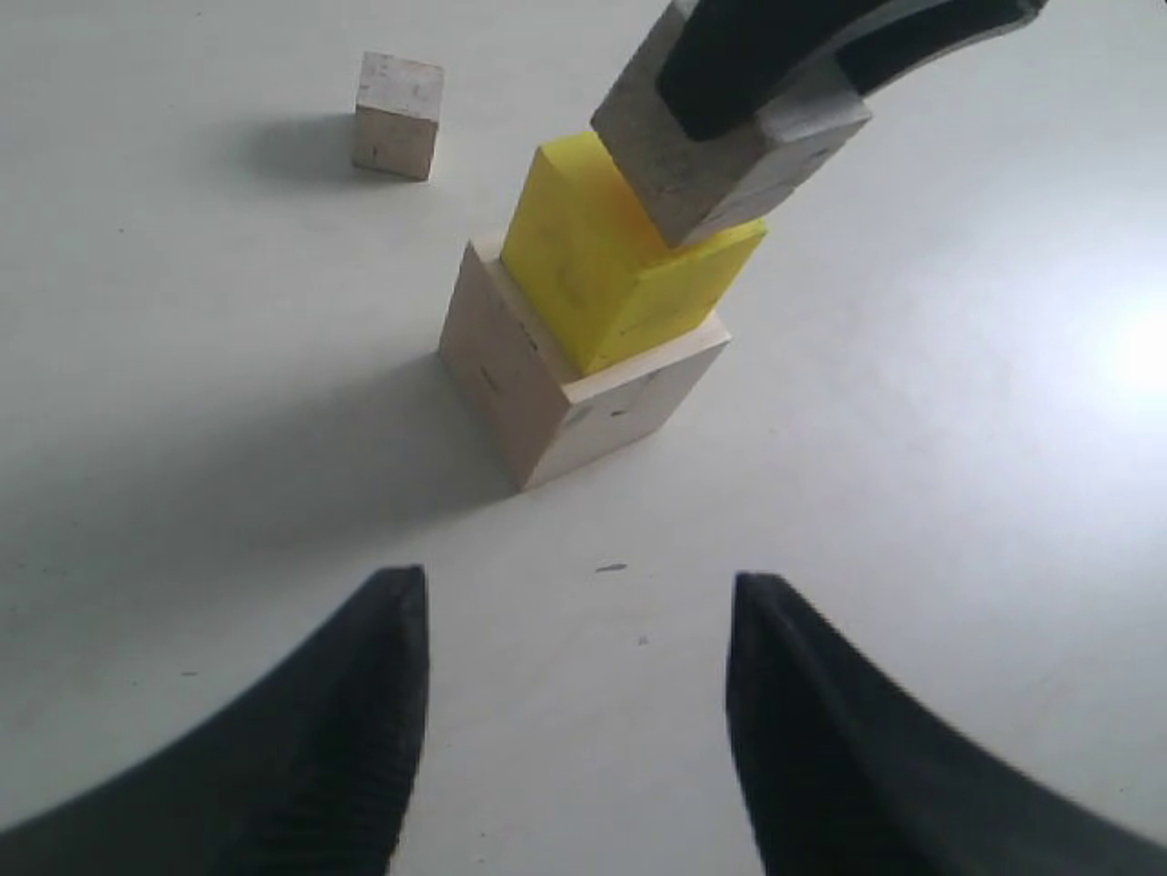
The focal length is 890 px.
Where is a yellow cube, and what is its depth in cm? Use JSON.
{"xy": [589, 260], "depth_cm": 29.3}
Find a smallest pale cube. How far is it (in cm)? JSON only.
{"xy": [398, 92], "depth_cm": 42.8}
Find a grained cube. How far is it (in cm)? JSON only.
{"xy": [699, 190], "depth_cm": 25.0}
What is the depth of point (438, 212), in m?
0.449
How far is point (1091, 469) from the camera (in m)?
0.483
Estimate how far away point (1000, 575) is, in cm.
43.1
